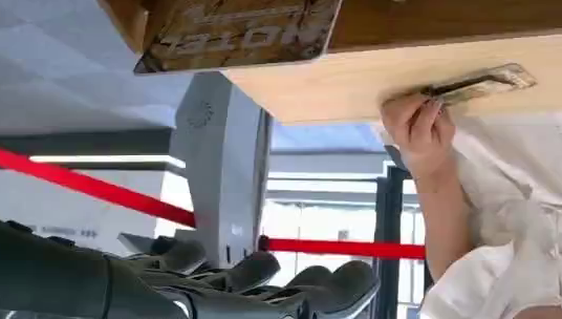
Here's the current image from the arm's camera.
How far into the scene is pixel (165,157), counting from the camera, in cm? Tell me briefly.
The distance from the camera to pixel (165,157) is 332.8 centimetres.
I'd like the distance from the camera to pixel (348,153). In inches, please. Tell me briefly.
From the lens, pixel (348,153) is about 140.9 inches away.
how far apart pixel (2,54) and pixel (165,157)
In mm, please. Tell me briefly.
Measured in 3D, the distance from pixel (2,54) to pixel (165,157) is 1302 millimetres.
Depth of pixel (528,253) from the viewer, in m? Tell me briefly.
Along the camera's viewing axis, pixel (528,253) is 0.750 metres out.
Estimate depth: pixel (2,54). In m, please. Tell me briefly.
The camera sees pixel (2,54) at a depth of 2.328 metres.
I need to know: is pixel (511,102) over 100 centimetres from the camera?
No.
